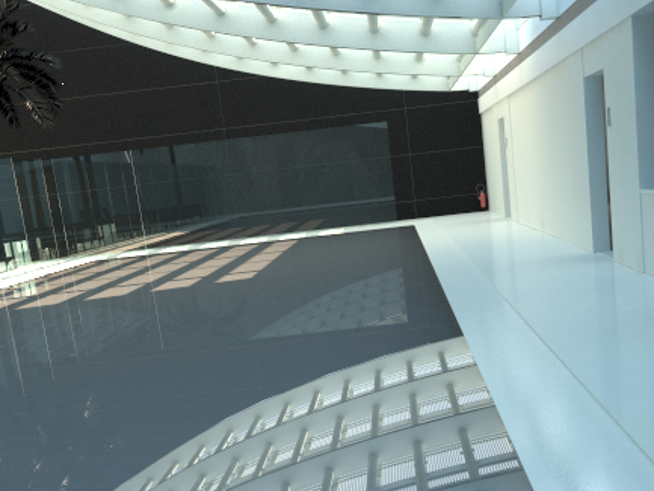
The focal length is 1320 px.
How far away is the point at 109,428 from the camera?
8.82m

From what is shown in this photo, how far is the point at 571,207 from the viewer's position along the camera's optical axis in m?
21.1

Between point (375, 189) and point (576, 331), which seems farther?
point (375, 189)

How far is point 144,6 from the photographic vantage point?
1059 inches

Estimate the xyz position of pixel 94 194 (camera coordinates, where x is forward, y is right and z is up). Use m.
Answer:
(38.58, -6.38, 1.27)

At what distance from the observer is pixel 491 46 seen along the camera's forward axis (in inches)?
1048

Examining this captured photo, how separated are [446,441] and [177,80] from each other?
109 feet

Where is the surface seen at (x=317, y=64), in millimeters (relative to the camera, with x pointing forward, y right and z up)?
(32852, -168, 3990)

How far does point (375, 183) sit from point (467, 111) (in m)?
3.48

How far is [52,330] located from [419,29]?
39.8 feet

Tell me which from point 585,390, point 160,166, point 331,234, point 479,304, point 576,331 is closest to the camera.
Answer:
point 585,390

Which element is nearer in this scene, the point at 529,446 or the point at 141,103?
the point at 529,446

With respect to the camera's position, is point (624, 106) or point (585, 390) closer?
point (585, 390)

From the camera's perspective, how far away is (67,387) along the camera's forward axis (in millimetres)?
11165

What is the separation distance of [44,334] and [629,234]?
702 centimetres

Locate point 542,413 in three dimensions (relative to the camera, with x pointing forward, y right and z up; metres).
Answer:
(7.49, 1.22, -0.92)

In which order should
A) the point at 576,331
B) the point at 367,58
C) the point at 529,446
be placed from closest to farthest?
the point at 529,446
the point at 576,331
the point at 367,58

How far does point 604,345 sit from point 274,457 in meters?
3.43

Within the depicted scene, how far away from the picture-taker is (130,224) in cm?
3859

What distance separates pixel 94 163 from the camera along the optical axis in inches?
1518

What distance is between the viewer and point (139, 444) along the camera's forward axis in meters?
8.06

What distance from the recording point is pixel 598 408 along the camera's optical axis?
7.35m

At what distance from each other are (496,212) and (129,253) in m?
10.2
